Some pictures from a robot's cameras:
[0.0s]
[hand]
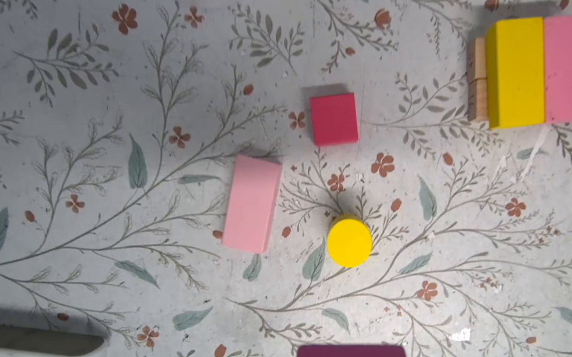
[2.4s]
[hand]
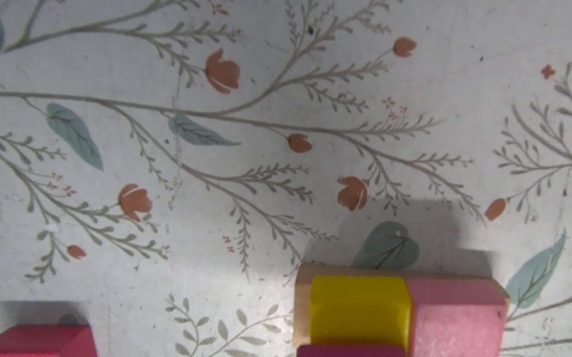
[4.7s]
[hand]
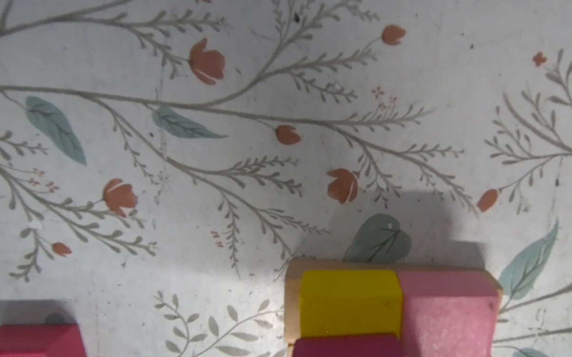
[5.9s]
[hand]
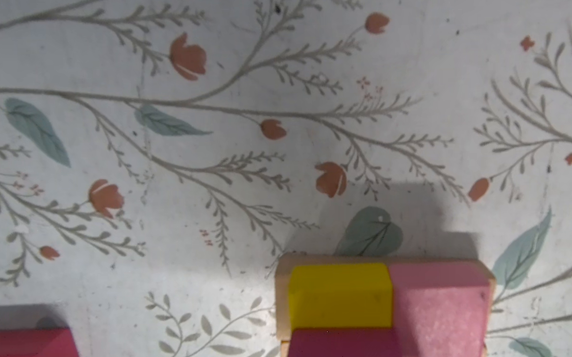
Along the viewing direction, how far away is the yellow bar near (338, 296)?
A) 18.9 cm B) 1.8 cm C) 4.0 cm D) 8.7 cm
D
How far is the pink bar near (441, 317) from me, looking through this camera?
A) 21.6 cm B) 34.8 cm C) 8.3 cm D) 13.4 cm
C
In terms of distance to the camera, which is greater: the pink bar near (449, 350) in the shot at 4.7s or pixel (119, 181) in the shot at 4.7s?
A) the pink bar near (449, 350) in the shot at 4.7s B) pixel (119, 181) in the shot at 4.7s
B
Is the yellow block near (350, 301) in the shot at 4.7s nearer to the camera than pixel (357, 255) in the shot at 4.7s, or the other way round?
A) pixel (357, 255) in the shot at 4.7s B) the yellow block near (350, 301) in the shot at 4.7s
B
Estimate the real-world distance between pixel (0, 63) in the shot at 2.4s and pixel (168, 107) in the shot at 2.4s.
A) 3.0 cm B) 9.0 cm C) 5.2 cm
C
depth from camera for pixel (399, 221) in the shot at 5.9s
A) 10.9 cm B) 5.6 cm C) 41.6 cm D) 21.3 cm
A
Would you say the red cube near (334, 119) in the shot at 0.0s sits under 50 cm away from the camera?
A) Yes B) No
A
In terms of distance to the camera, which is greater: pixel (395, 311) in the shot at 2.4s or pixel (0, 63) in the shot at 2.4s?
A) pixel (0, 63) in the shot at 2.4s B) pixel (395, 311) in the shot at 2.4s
A
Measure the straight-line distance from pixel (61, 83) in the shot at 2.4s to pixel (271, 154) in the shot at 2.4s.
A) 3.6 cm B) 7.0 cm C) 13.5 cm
B
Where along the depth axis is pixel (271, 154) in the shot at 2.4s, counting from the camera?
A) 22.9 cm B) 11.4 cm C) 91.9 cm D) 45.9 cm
B
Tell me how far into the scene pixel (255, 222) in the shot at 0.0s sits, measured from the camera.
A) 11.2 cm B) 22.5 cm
B
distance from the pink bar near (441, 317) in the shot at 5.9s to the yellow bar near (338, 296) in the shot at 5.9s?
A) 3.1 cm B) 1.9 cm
A
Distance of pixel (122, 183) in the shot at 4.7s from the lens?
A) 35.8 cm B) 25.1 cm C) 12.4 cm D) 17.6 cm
C
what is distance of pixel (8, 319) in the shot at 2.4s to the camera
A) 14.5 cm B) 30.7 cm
A
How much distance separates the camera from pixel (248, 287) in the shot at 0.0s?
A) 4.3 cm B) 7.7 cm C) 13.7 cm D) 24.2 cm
D
